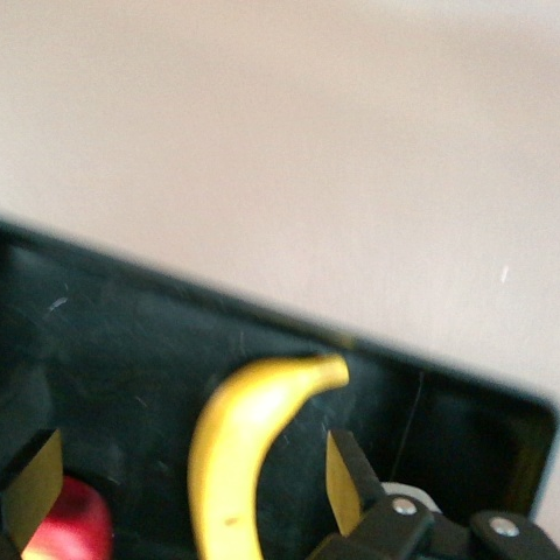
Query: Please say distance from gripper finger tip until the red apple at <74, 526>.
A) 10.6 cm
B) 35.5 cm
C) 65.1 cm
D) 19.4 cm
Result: A
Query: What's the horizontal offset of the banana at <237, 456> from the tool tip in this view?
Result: Right 1.8 cm
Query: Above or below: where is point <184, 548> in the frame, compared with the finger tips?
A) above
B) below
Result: B
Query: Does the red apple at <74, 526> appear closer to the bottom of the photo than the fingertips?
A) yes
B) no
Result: A
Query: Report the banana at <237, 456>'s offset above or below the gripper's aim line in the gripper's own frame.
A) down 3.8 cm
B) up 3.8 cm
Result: A
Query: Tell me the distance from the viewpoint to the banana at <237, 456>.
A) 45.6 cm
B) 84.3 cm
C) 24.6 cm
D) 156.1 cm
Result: C
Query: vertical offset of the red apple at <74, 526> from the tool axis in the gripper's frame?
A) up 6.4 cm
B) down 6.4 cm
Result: B
